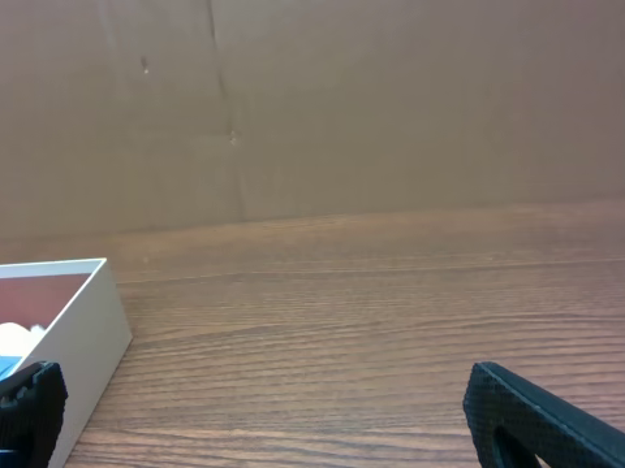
**Question:** The box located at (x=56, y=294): nearer than 0.21 metres to the end effector's fingertips?
A. No B. Yes
**Answer:** A

